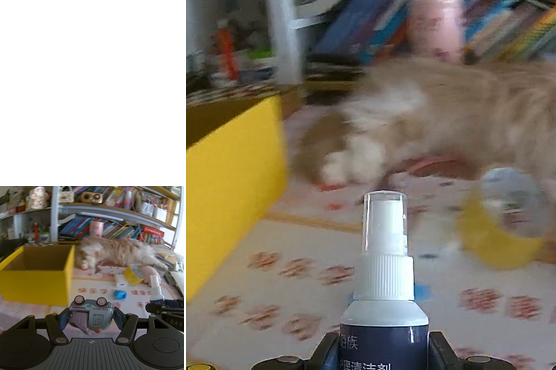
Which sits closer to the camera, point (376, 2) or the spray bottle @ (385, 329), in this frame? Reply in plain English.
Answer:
The spray bottle @ (385, 329), by the look of it.
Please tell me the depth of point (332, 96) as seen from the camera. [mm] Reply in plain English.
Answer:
The depth is 795 millimeters.
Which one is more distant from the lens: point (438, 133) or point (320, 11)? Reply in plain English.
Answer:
The more distant is point (320, 11).
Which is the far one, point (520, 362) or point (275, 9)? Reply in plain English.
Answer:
My answer is point (275, 9).
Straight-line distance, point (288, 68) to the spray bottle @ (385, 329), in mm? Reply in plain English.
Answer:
Around 727 millimeters.
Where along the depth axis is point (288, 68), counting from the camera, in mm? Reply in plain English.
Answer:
The camera is 769 millimeters from point (288, 68).
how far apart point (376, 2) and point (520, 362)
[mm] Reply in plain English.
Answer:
Straight line: 678 millimeters.
